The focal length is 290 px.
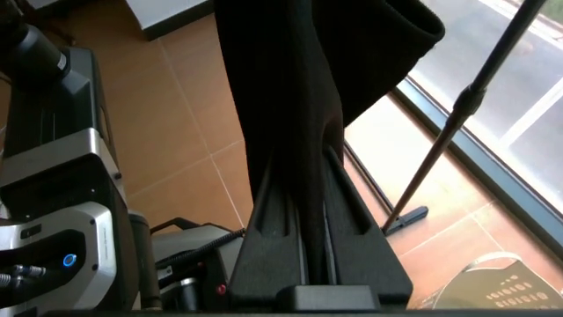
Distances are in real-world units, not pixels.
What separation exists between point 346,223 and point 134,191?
1.409m

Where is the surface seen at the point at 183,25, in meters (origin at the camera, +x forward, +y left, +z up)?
(1.882, 0.651, 0.895)

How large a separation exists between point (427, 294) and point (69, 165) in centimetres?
113.1

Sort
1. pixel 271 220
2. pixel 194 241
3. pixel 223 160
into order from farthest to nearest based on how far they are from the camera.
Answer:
pixel 223 160, pixel 194 241, pixel 271 220

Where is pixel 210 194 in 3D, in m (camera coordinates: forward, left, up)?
(1.276, 0.314, -0.156)

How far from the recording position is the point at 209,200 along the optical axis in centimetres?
126.2

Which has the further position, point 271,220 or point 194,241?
point 194,241

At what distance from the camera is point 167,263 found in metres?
0.900

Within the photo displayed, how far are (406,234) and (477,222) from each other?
27.2 centimetres

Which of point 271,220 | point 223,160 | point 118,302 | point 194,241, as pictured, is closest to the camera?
point 271,220

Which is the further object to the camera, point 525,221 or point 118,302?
point 525,221

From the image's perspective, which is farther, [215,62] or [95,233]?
[215,62]

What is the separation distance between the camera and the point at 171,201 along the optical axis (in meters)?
1.268

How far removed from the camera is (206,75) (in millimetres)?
1626

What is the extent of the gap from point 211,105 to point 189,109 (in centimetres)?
12.1

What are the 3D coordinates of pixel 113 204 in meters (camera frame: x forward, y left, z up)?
(0.392, 0.234, -0.063)

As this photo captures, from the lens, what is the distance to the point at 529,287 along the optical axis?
2.404 ft

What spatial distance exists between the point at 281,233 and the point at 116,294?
1.113 ft

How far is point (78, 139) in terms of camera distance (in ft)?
1.353

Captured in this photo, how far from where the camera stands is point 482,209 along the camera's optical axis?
43.55 inches

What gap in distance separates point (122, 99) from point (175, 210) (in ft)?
2.597

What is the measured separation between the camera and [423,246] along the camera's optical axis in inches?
42.48

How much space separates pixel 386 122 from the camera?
1345 millimetres
